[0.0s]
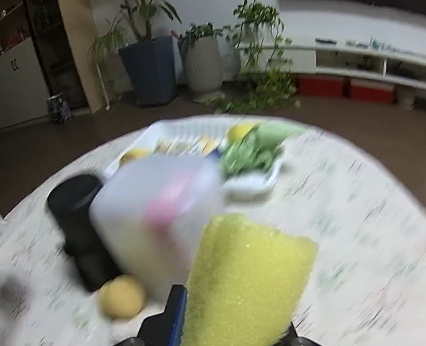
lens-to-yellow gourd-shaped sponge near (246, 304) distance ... 8.1cm
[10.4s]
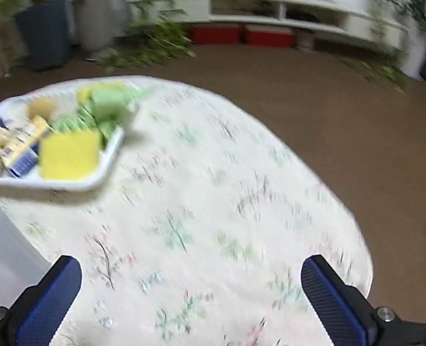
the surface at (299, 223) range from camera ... 23.1cm
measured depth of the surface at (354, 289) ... 8.0cm
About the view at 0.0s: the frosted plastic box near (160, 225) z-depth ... 19.5cm
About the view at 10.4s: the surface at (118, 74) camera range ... 147.2cm
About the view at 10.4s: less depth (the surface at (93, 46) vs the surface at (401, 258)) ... the surface at (401, 258)
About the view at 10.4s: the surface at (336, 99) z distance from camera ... 129.4cm
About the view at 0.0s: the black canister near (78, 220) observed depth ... 24.1cm
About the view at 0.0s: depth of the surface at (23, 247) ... 35.8cm
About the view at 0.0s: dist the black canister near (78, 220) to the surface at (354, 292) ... 28.0cm
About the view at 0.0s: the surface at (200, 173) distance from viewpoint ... 22.4cm
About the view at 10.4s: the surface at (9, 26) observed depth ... 150.6cm
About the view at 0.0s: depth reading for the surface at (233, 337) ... 7.8cm
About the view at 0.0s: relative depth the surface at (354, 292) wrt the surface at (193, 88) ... -176.7cm
